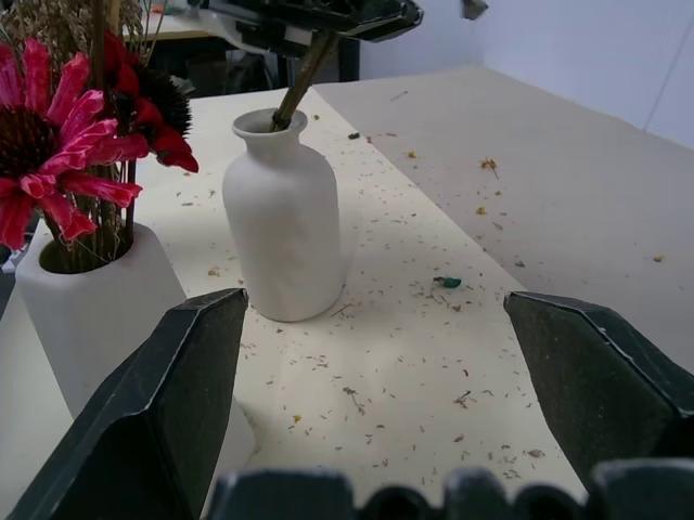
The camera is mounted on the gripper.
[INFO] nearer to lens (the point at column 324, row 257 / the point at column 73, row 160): point at column 73, row 160
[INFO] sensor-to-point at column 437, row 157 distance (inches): 21.5
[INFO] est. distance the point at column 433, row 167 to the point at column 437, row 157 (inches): 1.3
